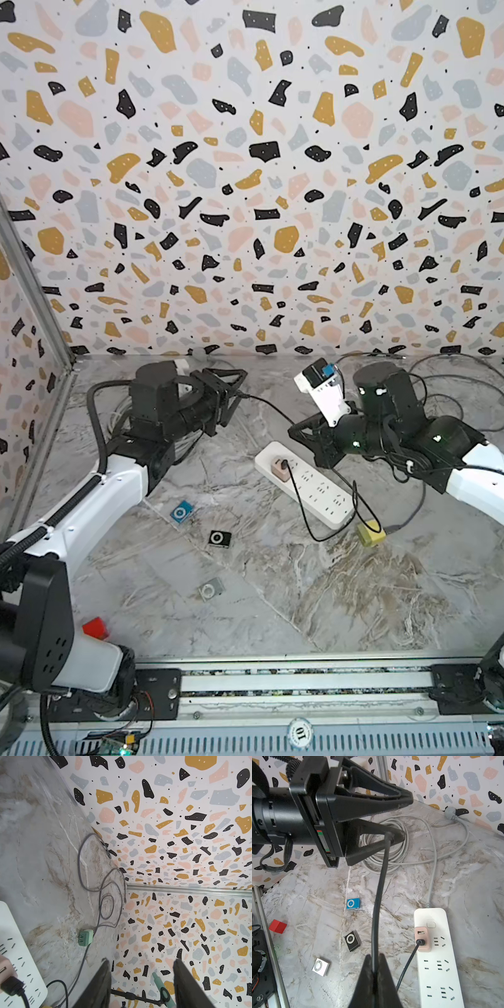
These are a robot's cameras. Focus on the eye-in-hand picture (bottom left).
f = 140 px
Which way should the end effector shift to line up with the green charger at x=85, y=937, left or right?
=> Left.
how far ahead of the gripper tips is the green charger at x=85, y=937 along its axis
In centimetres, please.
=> 27 cm.
